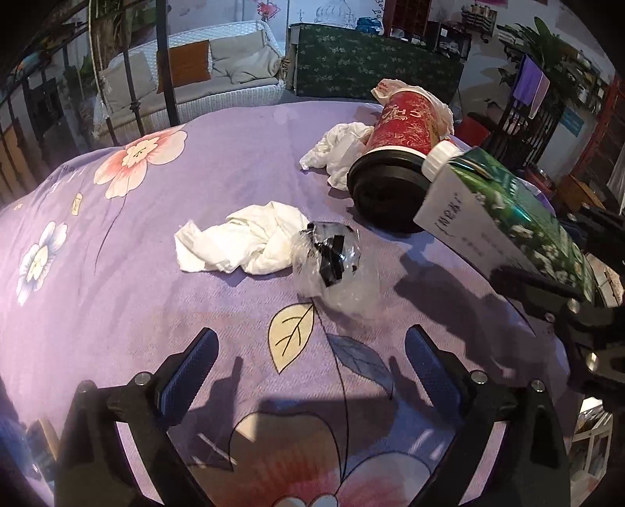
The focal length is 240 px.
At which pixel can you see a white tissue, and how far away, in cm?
(242,242), 17.5 cm

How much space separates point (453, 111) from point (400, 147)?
117.32 inches

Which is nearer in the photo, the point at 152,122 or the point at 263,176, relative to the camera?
the point at 263,176

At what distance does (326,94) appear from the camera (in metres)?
1.786

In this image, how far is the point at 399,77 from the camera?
5.654 feet

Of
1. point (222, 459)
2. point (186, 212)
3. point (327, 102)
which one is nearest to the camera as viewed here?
point (222, 459)

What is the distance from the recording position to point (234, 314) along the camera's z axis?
0.511 ft

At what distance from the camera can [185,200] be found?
0.686ft

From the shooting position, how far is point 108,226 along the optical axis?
18.5 cm

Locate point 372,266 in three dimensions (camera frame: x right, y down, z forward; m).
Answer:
(0.047, 0.003, 0.185)

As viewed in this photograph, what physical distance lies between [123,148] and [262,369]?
37.2 centimetres

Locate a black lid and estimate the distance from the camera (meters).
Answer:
(389, 187), 0.170 meters

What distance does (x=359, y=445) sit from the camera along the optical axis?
110mm

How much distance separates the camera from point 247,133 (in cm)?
27.4

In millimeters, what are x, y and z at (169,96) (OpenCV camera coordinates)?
(-437, -507, 499)

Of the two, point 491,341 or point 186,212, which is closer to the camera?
point 491,341

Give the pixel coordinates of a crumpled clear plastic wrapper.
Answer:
(332, 261)

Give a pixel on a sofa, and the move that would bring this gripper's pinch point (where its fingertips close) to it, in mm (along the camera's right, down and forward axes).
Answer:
(195,78), offset (-750, -1211, 923)

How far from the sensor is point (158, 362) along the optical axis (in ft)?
0.420

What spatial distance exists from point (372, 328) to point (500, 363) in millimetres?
121

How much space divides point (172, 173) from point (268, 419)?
0.261m
